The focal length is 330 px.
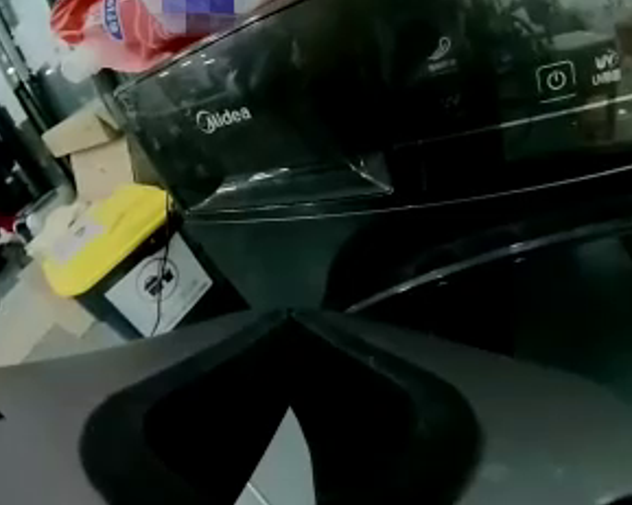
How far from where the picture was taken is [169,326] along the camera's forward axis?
0.885 meters

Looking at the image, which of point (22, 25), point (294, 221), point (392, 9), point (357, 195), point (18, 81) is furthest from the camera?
point (18, 81)

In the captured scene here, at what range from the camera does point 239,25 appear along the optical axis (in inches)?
5.78

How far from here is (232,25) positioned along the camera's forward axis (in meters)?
0.149

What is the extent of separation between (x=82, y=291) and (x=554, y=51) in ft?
2.869

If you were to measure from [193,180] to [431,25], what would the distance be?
20.8cm

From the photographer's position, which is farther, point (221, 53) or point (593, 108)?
point (221, 53)

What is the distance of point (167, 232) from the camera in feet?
2.627

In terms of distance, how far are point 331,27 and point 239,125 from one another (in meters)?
0.089

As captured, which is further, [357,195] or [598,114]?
[357,195]

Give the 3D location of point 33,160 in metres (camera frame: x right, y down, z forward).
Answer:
(-2.328, -0.596, 2.134)

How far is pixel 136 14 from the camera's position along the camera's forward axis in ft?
0.540

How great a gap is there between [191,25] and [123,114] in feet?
0.325

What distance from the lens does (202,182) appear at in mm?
250

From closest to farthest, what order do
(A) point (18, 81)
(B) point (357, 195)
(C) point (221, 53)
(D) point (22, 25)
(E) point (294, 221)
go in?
(C) point (221, 53), (B) point (357, 195), (E) point (294, 221), (D) point (22, 25), (A) point (18, 81)

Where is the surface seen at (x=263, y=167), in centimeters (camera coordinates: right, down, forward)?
(-3.6, -5.6, 21.6)

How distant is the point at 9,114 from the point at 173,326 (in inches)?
98.32

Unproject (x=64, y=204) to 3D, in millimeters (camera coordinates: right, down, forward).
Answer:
(-1134, -150, 1274)

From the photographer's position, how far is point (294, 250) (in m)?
0.270

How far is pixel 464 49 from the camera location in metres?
0.124

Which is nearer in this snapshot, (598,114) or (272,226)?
(598,114)

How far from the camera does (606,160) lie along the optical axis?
0.143 m

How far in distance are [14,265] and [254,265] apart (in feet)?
10.596
